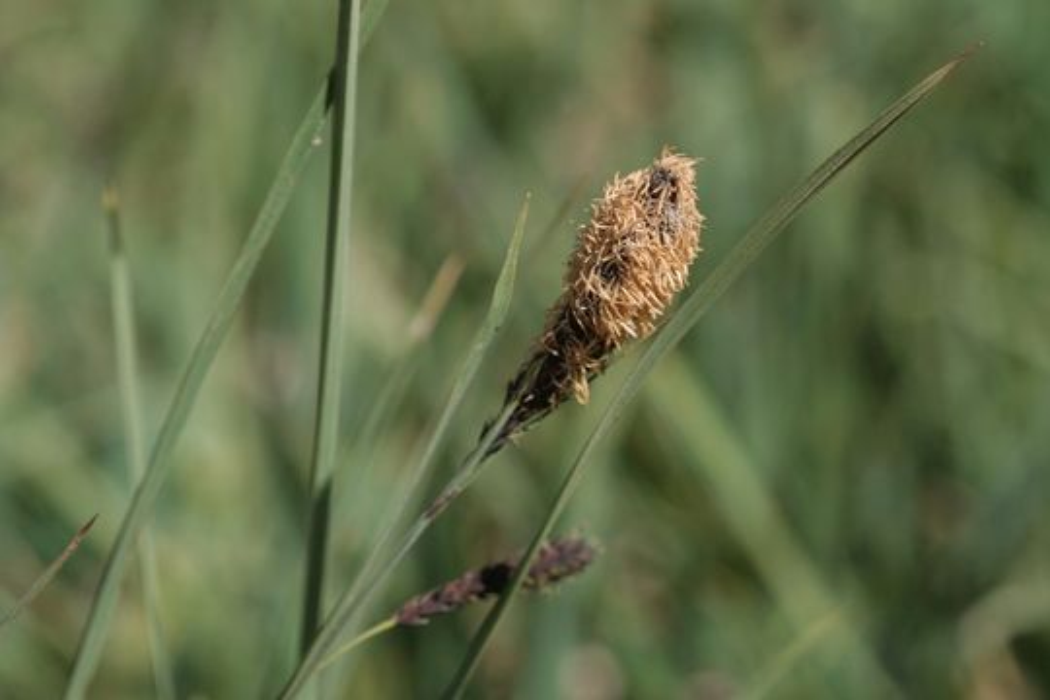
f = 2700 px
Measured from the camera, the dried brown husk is 17.0 cm away.
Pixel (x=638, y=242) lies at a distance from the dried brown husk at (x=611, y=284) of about 0.3 cm.
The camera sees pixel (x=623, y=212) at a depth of 17.2 cm.
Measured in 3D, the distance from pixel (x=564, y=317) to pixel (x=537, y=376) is 0.4 cm.
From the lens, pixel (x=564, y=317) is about 17.3 cm away.
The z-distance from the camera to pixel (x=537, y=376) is 17.3 cm.
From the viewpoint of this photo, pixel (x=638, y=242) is 17.1 cm away.
